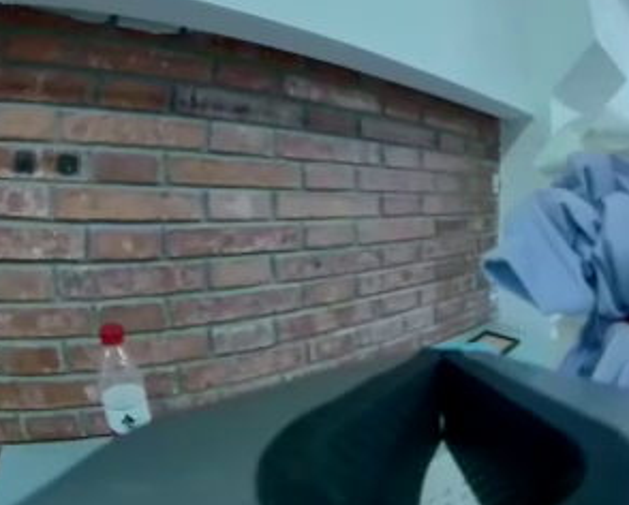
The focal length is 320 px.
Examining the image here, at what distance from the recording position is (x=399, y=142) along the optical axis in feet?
2.381

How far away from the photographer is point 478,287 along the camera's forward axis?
0.914 meters

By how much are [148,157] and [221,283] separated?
0.799 feet

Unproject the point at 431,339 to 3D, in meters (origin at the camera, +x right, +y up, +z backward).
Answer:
(0.304, -0.247, -0.844)

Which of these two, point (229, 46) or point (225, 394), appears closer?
point (229, 46)

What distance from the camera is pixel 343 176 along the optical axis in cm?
67.9

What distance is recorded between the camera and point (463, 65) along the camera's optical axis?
0.609m

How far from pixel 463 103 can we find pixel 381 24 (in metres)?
0.360

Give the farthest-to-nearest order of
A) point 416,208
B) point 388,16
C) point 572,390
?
point 416,208 → point 388,16 → point 572,390

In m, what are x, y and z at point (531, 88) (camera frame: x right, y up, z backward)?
(0.633, 0.496, -0.733)

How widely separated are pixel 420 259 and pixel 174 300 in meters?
0.552

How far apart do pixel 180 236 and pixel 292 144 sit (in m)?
0.261

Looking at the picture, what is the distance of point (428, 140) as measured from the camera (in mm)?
763

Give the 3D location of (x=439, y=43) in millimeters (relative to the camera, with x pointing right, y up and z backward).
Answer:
(247, 457, -571)

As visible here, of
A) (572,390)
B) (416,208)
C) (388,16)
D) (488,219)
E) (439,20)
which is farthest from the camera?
(488,219)

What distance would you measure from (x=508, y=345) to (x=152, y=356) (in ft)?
2.601

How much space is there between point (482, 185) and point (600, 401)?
956mm

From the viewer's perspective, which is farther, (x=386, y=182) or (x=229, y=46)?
(x=386, y=182)

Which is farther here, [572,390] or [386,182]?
[386,182]

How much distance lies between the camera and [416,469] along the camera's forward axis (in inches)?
3.79

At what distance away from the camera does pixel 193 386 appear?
607 millimetres

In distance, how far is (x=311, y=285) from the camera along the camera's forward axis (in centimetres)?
68.0

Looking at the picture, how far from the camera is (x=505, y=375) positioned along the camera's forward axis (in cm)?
8.2
